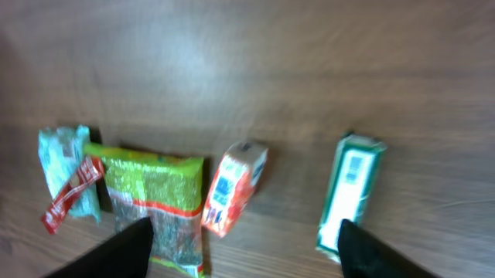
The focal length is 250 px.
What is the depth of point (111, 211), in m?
0.343
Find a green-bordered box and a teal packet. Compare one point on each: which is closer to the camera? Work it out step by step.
Green-bordered box: pixel (360, 149), depth ≈ 17.2 cm
Teal packet: pixel (63, 142), depth ≈ 30.7 cm
Depths: 17.2 < 30.7
Closer: green-bordered box
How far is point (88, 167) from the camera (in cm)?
28.7
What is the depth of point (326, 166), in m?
0.216
